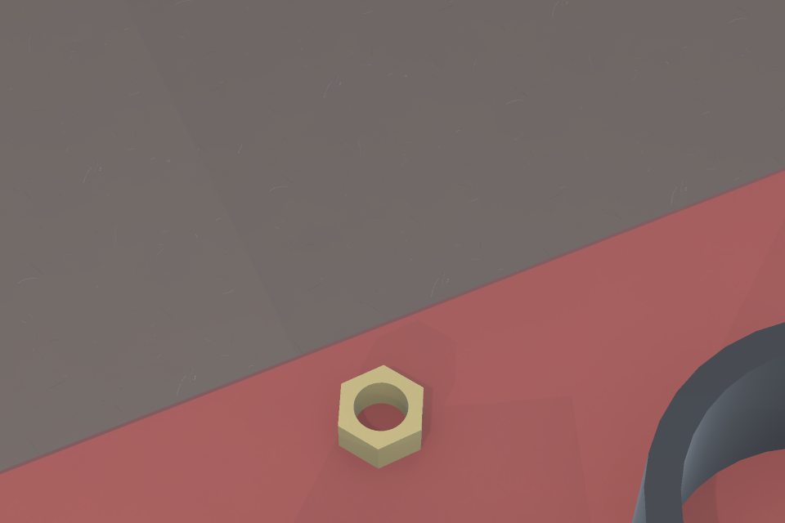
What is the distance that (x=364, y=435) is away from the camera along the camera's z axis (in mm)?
461

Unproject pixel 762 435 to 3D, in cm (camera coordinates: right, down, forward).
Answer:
(8.5, 4.0, 46.1)

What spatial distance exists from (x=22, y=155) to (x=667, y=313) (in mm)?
1164

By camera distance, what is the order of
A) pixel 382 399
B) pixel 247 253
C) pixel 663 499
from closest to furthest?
pixel 663 499, pixel 382 399, pixel 247 253

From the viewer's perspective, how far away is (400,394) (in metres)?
0.469

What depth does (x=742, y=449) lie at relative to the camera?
46.3cm

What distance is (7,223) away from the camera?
1559 mm

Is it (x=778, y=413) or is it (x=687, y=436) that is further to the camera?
(x=778, y=413)

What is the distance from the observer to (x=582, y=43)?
1.654 meters

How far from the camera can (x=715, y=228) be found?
0.504 meters

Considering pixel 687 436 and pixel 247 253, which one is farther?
pixel 247 253

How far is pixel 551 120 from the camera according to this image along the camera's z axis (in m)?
1.612

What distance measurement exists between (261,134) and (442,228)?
0.557 ft

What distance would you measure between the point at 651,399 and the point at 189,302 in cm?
106.5

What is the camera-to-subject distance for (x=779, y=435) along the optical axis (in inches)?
18.26

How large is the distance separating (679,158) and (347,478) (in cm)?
115.8

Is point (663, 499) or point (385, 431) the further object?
point (385, 431)

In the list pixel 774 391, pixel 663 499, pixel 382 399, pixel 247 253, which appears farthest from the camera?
pixel 247 253

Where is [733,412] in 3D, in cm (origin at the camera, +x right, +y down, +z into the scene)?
(7.5, 3.3, 44.1)

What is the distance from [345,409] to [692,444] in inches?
3.32

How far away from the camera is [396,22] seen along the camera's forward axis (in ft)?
5.465

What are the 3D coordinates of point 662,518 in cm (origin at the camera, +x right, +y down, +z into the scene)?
(5.5, 5.2, 40.9)
